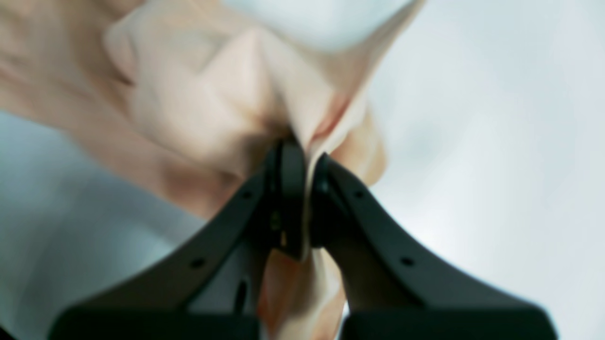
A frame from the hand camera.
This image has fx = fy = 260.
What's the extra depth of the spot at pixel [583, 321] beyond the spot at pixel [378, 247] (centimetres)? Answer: Approximately 17.7 centimeters
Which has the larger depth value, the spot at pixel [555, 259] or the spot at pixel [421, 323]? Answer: The spot at pixel [555, 259]
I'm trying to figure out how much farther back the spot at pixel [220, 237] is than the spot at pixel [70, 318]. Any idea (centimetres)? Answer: Approximately 2.9 centimeters
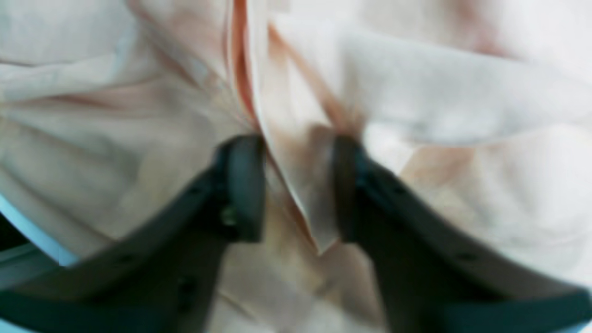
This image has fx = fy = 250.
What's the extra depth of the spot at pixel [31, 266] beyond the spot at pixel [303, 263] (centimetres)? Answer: Approximately 6.1 centimeters
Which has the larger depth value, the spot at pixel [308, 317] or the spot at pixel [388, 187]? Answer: The spot at pixel [308, 317]
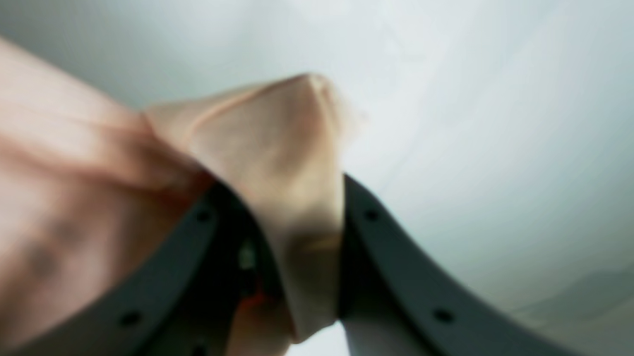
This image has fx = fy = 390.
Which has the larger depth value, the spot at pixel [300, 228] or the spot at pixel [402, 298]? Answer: The spot at pixel [300, 228]
